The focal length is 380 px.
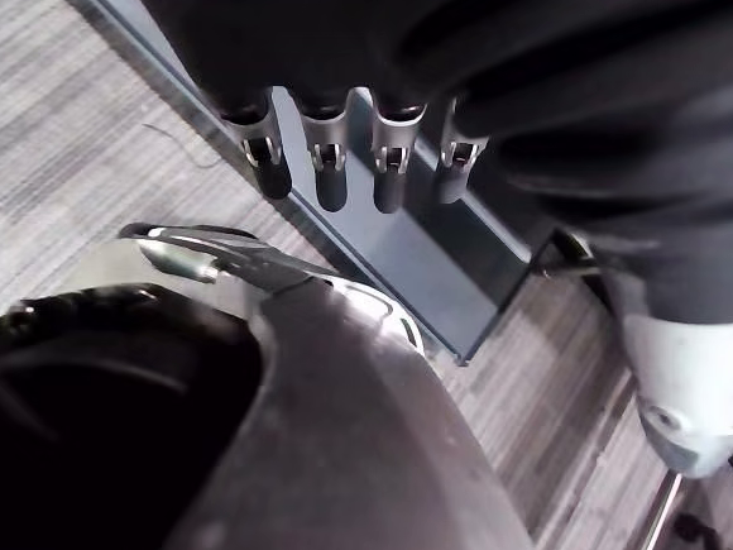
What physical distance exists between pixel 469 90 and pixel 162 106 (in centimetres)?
65.1

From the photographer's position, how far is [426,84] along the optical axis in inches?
2.71

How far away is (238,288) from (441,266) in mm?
462

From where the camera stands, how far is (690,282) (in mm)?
72

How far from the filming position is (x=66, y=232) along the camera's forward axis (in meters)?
0.54

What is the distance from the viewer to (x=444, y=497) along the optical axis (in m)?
0.08

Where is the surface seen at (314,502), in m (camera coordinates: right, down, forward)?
(-0.010, 0.043, 0.071)

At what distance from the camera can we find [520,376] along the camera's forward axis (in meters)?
0.81

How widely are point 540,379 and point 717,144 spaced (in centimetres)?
89.0

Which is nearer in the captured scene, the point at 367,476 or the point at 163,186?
the point at 367,476

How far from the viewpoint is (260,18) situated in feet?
0.23

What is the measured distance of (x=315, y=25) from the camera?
6.8 centimetres

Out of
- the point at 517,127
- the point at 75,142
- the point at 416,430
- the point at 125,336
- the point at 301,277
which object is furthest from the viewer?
the point at 75,142

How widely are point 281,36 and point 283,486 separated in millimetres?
84

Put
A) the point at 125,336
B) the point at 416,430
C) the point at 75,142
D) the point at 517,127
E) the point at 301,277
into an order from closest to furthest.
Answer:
the point at 517,127 < the point at 416,430 < the point at 125,336 < the point at 301,277 < the point at 75,142

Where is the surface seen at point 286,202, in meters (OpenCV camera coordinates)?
(-0.132, -0.119, 0.647)

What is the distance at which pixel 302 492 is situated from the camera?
0.07 metres

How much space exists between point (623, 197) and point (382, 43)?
0.05 metres

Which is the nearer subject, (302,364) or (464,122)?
(464,122)

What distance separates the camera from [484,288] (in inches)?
24.62

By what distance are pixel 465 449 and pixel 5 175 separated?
0.68 m

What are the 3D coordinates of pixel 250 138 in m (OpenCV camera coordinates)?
(-0.035, -0.042, 0.121)

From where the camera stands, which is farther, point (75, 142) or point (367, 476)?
point (75, 142)
